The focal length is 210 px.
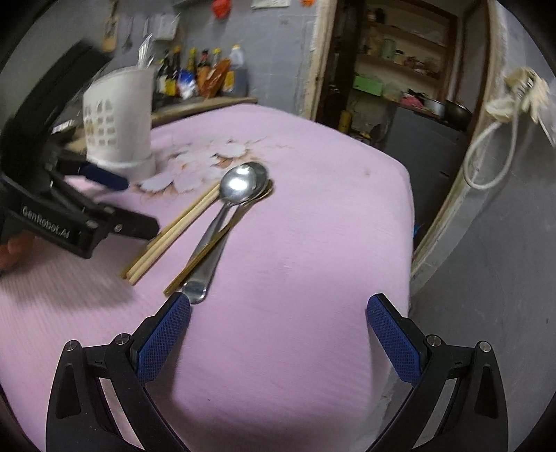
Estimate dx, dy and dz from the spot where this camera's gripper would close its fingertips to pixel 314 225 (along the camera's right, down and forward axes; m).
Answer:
(0.031, -0.042, 0.048)

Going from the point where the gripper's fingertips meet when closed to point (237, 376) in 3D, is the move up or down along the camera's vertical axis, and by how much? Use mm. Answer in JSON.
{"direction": "down", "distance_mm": 33}

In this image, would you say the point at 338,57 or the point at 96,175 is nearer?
the point at 96,175

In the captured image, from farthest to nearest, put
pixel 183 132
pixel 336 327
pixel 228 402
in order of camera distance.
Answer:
1. pixel 183 132
2. pixel 336 327
3. pixel 228 402

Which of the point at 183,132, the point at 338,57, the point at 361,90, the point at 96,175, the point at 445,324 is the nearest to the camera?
the point at 96,175

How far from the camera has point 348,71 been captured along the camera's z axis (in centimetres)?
124.3

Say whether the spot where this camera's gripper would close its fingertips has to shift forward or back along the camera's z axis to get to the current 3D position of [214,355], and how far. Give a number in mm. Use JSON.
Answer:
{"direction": "back", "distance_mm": 38}

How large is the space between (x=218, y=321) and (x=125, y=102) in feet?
0.727

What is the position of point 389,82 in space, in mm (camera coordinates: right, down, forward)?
(1029, -1357, 1384)

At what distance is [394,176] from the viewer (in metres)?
0.293

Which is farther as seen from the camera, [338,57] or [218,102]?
[338,57]

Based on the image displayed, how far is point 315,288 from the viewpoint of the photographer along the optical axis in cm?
13.0

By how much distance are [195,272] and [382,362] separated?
0.129m

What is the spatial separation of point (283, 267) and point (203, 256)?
0.055 m

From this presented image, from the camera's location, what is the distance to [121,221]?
0.355 ft

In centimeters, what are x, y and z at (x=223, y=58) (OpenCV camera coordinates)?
(-24.1, -80.4, 72.8)

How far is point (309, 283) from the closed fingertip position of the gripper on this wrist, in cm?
2.1

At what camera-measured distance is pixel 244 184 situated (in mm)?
196

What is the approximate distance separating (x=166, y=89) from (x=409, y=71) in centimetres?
193.3

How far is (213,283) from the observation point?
0.414 feet

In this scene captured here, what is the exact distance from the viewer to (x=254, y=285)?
0.128 meters

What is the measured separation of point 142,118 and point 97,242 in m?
0.165

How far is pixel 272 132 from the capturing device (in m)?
0.357

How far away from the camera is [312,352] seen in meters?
0.098

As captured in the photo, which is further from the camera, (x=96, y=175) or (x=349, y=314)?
(x=96, y=175)

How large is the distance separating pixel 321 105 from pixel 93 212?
3.128ft

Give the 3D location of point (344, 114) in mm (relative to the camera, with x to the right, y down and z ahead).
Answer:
(565, -965, 1492)
